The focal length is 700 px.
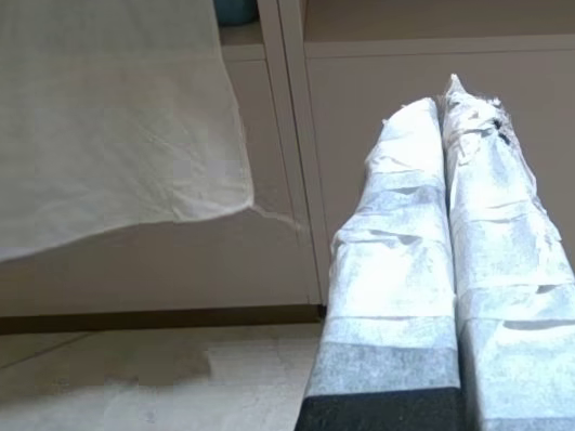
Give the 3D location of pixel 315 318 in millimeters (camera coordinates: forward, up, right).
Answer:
(836, -120, 35)

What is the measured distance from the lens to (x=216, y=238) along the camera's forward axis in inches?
28.66

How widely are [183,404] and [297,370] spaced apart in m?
0.126

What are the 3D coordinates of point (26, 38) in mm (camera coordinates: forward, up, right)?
(561, 138, -200)

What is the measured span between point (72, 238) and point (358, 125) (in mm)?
272

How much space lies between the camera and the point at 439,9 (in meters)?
0.550

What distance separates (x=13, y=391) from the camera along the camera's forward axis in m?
0.845

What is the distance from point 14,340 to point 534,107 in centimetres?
65.8

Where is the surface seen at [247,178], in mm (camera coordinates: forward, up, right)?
(616, 33, -33)

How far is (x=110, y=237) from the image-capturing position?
2.425 feet

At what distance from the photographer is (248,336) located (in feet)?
2.762

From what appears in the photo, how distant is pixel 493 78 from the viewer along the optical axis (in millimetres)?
544

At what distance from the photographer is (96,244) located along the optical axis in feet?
2.451

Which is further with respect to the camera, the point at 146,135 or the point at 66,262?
the point at 66,262

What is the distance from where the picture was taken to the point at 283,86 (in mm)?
570

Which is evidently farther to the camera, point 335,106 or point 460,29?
point 335,106

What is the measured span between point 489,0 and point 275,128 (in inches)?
8.27

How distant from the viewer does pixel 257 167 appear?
641mm

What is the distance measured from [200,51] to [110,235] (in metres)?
0.259

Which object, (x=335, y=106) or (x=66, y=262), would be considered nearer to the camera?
(x=335, y=106)

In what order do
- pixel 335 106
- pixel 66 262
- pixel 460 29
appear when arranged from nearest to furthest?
pixel 460 29
pixel 335 106
pixel 66 262

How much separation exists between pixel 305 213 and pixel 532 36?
0.275 metres

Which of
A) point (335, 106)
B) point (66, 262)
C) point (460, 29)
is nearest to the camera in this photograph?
point (460, 29)
